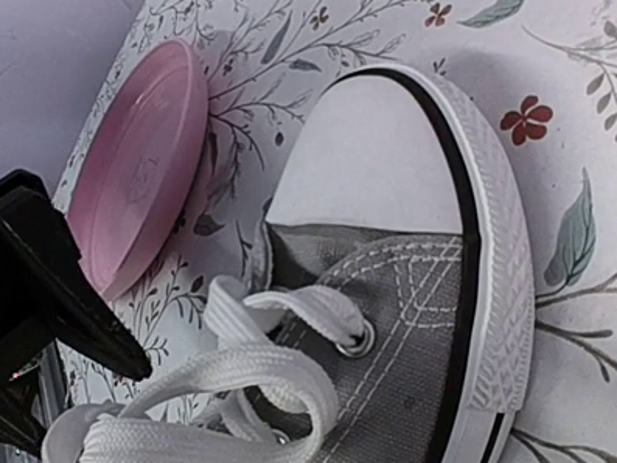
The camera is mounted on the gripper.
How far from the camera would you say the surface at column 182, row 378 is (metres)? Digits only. 0.115
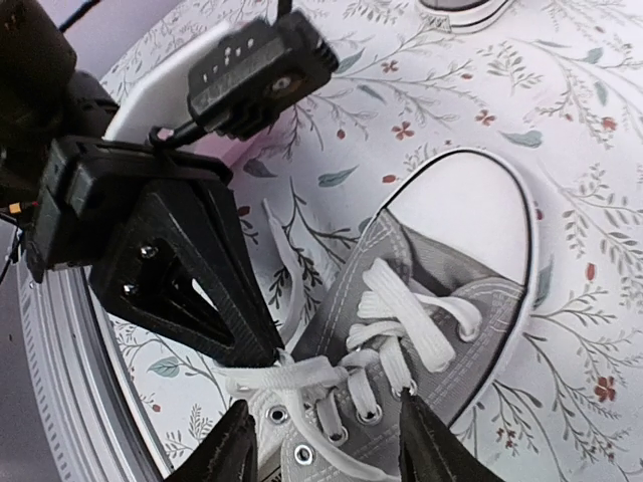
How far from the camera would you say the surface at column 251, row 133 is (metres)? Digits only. 0.133
